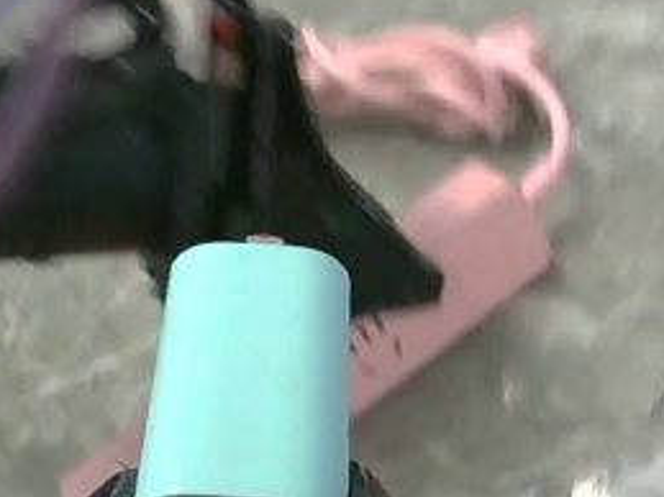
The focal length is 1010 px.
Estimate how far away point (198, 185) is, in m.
0.285
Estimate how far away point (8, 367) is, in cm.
48.9
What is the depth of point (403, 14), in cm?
48.8
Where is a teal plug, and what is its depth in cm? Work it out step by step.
Pixel: (247, 403)
Endpoints: (144, 436), (349, 443)
Size in the image = √((349 − 144)² + (443 − 436)²) = 205 px
Real size ≈ 2.6 cm
Depth = focal length × real size / size in the image = 1010 × 2.6 / 205 = 12.8 cm
